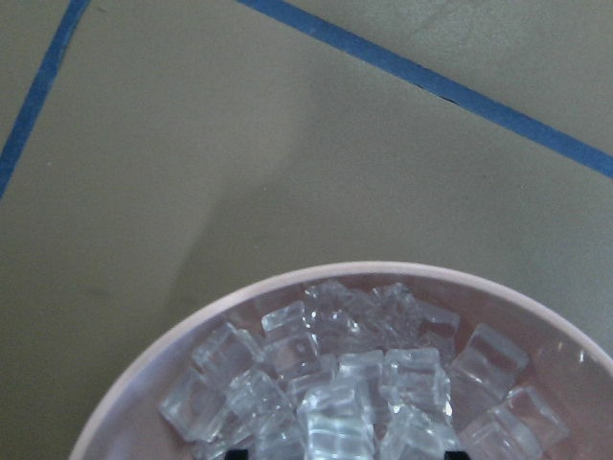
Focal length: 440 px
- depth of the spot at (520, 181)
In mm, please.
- Maybe 228 millimetres.
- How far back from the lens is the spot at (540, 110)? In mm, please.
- Its depth is about 226 millimetres.
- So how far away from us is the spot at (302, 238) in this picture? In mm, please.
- Roughly 230 millimetres.
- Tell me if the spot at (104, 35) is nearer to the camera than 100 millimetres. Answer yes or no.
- no
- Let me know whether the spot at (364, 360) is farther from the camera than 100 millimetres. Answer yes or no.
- yes
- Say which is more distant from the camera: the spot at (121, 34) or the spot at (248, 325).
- The spot at (121, 34) is more distant.
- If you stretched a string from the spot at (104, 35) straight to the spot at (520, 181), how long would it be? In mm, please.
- Just about 226 millimetres.
